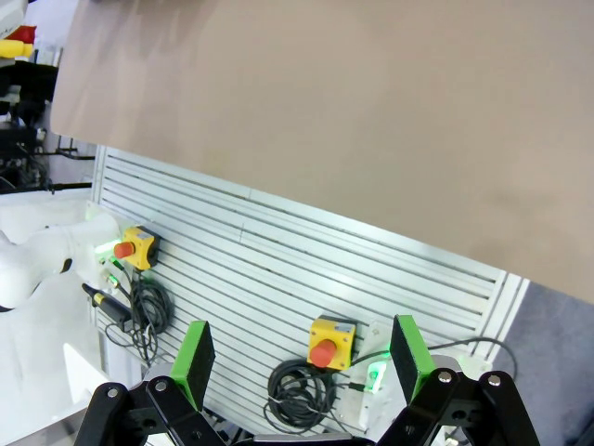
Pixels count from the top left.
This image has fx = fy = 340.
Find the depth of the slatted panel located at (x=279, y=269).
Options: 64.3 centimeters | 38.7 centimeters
64.3 centimeters

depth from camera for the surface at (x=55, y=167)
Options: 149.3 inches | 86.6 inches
86.6 inches

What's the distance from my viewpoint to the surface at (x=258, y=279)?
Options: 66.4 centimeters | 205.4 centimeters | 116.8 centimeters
66.4 centimeters

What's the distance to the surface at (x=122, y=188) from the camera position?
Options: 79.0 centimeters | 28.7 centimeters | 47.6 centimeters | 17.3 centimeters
79.0 centimeters

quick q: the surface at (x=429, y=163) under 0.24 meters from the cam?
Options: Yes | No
No

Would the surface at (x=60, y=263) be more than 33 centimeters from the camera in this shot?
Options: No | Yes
Yes

